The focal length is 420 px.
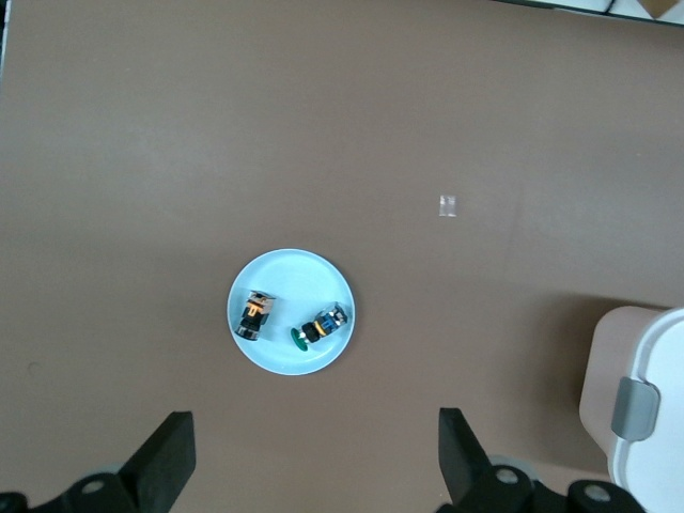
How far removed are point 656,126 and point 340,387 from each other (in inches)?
22.36

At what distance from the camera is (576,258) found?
57.6cm

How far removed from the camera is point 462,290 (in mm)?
591

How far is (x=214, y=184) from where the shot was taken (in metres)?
0.60

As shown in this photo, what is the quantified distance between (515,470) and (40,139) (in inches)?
29.60

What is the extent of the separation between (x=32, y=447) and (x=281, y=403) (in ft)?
1.37

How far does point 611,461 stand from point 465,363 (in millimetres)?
202

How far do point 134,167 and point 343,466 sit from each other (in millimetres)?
548

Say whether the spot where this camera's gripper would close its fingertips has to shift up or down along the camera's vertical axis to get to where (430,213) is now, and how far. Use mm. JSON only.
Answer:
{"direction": "up", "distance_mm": 130}

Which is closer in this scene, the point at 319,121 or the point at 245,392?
the point at 319,121

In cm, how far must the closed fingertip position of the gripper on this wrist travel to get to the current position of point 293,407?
49.3

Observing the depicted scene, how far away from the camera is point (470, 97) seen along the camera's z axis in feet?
1.86

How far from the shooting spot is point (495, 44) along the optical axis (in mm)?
557

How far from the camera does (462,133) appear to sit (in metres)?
0.57

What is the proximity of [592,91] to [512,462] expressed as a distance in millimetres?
527

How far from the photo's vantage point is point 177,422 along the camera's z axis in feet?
0.46

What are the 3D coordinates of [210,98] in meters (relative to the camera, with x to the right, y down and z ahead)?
(-0.194, -0.233, 0.591)

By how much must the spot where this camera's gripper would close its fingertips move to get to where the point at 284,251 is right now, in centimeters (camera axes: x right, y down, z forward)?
(-7.6, -7.6, 42.5)

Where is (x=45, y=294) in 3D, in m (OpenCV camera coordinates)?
(-0.465, 0.052, 0.636)

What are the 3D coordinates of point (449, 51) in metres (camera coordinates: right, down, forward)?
(0.142, -0.286, 0.563)

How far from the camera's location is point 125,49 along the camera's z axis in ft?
1.95

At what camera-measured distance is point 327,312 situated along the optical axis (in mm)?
581

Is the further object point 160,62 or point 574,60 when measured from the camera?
point 160,62

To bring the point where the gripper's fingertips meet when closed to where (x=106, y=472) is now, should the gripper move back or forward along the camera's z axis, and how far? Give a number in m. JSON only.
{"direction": "back", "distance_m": 0.054}
